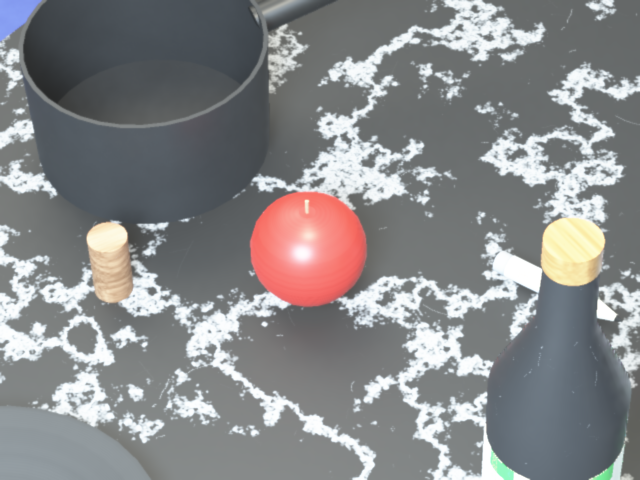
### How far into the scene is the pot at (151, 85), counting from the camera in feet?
5.2

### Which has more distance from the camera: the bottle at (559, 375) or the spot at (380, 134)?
spot at (380, 134)

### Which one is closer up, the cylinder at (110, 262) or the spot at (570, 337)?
spot at (570, 337)

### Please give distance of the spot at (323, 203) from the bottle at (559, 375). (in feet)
1.1

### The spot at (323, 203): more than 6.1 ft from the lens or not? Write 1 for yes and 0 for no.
0

